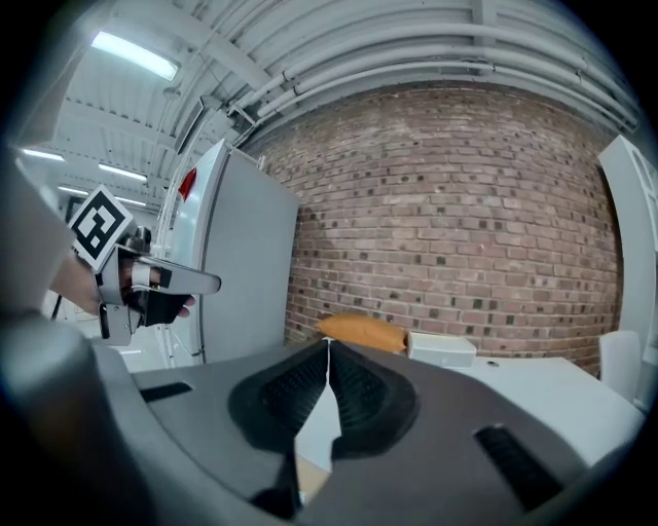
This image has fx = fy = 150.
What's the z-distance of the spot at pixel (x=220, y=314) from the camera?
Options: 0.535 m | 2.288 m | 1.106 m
0.535 m

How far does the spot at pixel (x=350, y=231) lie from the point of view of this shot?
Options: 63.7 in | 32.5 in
32.5 in

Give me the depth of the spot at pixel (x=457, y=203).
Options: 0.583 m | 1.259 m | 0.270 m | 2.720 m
0.583 m

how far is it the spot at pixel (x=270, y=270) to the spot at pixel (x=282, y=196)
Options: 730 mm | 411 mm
411 mm

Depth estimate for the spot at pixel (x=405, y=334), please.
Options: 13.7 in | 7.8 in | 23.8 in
23.8 in

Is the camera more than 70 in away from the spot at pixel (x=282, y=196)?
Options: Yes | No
No

